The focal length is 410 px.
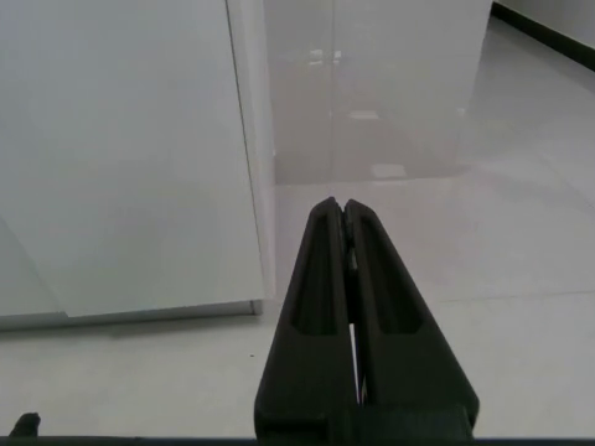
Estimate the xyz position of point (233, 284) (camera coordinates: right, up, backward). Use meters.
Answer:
(-0.116, -0.113, -0.745)

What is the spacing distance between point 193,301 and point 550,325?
2.341 ft

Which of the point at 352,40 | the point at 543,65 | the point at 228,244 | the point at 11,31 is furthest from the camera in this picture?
the point at 543,65

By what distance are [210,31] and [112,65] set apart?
0.124m

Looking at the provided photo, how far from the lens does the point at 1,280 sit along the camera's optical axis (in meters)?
0.742

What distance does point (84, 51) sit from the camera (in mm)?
468

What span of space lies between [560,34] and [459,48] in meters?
1.378

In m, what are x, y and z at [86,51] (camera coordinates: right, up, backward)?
(-0.242, 0.197, -0.468)

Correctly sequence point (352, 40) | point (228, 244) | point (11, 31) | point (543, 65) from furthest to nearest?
point (543, 65), point (352, 40), point (228, 244), point (11, 31)

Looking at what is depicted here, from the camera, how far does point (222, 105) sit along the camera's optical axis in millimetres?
518

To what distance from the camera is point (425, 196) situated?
1109mm

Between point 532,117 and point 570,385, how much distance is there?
1033 mm

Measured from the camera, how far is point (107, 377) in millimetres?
779

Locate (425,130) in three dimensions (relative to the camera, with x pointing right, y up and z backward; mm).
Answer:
(389, 278, -1196)

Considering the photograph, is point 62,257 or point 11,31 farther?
point 62,257

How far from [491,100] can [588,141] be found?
372 mm

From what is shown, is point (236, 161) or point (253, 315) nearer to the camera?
point (236, 161)

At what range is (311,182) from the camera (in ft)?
4.222

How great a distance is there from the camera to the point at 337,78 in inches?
42.40

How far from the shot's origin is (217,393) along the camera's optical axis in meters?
0.739

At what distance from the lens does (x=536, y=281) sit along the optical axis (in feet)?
2.862

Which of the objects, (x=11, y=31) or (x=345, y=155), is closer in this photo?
(x=11, y=31)

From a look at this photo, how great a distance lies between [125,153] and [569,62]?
6.445 ft
